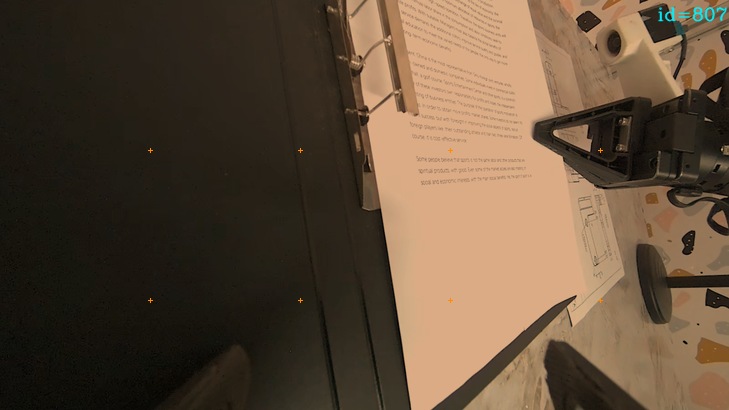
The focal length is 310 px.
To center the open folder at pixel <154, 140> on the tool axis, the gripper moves 7.0 centimetres left and 5.9 centimetres up.
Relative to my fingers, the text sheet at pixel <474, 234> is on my right.
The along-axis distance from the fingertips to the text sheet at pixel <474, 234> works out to 10.0 centimetres.
